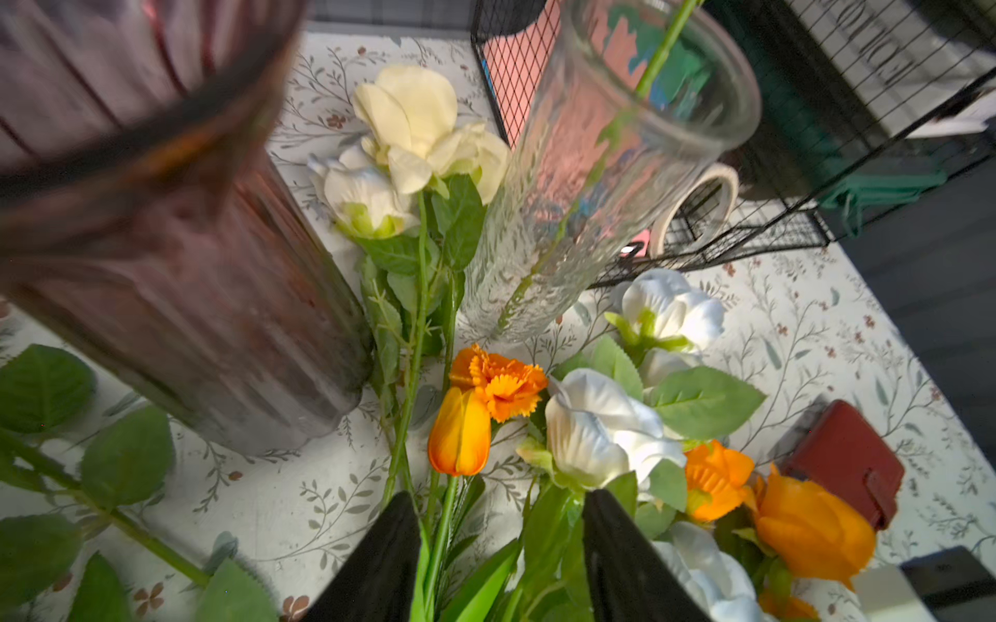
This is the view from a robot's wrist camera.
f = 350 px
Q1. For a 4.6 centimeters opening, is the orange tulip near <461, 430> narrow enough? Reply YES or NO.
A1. YES.

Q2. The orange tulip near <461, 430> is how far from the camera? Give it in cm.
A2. About 18.2 centimeters.

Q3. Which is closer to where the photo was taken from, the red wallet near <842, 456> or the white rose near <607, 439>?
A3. The white rose.

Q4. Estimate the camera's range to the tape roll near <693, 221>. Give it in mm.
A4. About 369 millimeters.

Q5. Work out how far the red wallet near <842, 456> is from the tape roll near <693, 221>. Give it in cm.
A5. About 23.3 centimeters.

